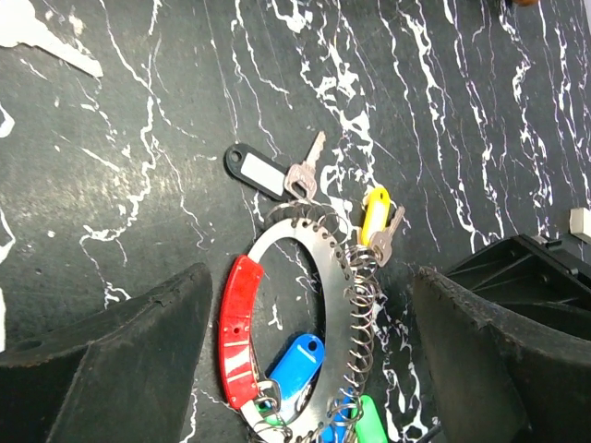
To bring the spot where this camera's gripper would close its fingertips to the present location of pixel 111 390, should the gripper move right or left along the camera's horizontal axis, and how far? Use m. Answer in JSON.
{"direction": "left", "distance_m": 0.042}

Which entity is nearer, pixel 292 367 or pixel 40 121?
pixel 40 121

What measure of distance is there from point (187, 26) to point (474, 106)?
274 mm

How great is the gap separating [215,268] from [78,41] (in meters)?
0.131

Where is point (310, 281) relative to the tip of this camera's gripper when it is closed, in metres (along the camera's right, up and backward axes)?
(0.004, -0.019, -0.106)

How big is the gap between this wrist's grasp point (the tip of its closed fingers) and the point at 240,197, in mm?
100

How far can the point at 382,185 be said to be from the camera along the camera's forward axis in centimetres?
29.8

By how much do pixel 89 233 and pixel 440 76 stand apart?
30.8 cm

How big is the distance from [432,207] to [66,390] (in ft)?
0.999

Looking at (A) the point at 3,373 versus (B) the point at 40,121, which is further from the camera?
(B) the point at 40,121

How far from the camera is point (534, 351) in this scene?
0.067m

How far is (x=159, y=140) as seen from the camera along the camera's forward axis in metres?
0.214

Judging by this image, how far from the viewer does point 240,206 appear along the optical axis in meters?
0.235

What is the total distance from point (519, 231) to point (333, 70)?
0.860 ft

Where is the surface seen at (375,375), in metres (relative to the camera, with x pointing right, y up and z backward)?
(0.057, -0.108, -0.278)

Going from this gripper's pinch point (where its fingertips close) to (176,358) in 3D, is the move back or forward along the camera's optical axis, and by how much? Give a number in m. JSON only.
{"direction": "back", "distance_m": 0.034}

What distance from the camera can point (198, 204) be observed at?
22.1 cm

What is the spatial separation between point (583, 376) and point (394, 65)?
30.6 cm

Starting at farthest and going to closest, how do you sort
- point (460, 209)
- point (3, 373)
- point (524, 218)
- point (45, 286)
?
point (524, 218) → point (460, 209) → point (45, 286) → point (3, 373)

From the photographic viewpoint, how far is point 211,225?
0.736 ft

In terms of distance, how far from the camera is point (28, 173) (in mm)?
182

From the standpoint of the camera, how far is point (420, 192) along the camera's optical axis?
32.1 cm

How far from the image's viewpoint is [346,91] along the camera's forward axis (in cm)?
28.7

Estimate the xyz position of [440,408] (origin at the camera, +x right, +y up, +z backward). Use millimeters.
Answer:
(43, -56, -116)

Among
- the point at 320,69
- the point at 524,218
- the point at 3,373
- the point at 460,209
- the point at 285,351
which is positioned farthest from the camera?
the point at 524,218

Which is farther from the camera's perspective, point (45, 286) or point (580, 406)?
point (45, 286)

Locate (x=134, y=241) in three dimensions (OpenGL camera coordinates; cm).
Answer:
(-8.0, -1.0, -20.2)
